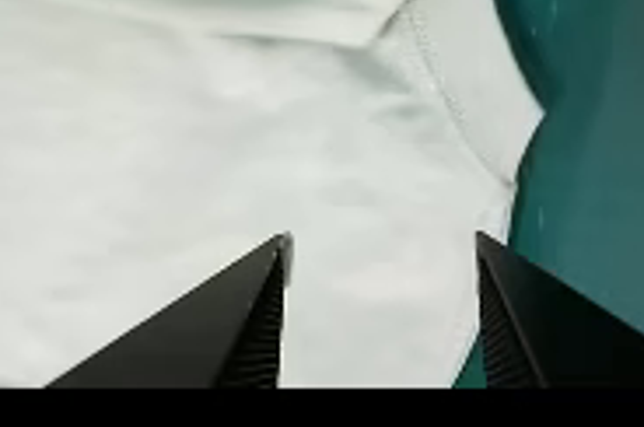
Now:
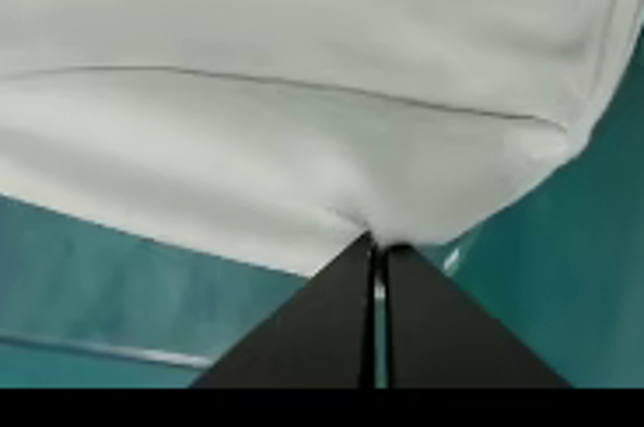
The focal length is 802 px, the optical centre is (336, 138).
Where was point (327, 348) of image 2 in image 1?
on the gripper
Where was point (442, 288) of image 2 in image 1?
on the gripper
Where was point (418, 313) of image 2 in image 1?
on the gripper
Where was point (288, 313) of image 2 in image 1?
on the gripper
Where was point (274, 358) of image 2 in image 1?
on the gripper
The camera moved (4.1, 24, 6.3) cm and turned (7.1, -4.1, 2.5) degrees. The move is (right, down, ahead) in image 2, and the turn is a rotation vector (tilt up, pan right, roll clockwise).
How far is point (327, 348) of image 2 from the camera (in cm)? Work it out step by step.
In image 1: it moves with the camera, so can't triangulate
Depth ~ 11.5 cm
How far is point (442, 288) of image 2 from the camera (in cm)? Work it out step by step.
In image 1: it moves with the camera, so can't triangulate
Depth ~ 13.6 cm
